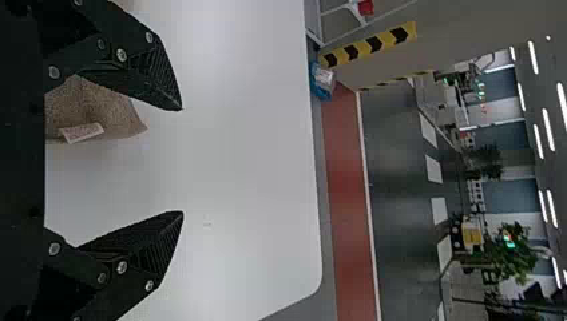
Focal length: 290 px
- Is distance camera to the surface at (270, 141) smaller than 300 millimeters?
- No.
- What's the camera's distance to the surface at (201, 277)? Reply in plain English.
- 335 millimeters.
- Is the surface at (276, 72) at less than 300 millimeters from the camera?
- No.
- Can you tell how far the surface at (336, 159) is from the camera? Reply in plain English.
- I'd say 2539 millimeters.
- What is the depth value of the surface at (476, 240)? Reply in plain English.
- 7307 millimeters, roughly.
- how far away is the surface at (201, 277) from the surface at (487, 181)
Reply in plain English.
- Around 15285 millimeters, point to point.
